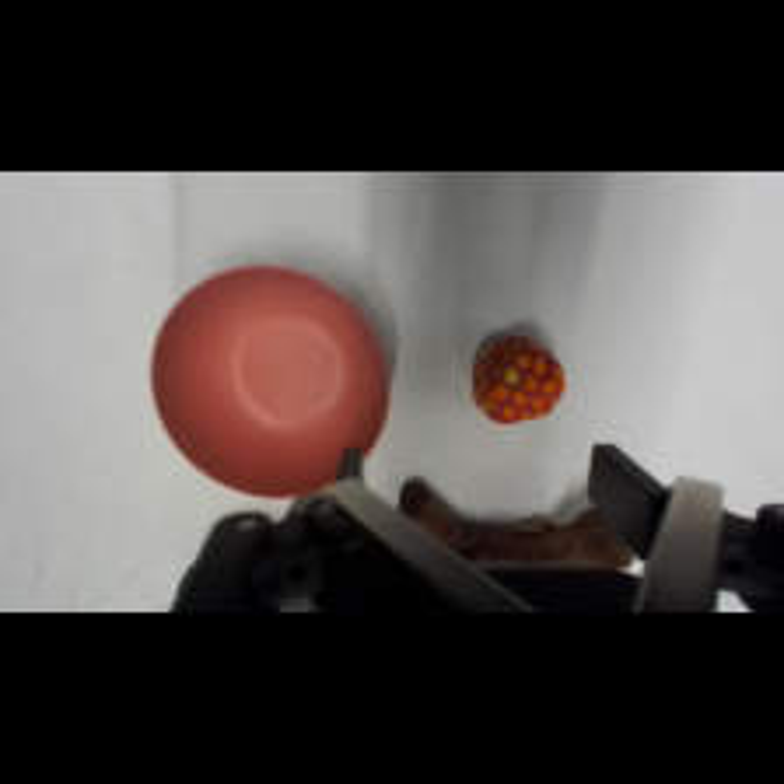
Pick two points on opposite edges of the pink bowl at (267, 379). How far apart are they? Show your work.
Real size: about 17.3 cm
Edge pixels: (269, 267), (269, 495)
Size in pixels = 495 - 267 = 228 px
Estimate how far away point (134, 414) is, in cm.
37.6
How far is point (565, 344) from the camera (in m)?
0.348
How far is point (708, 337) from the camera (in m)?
0.343
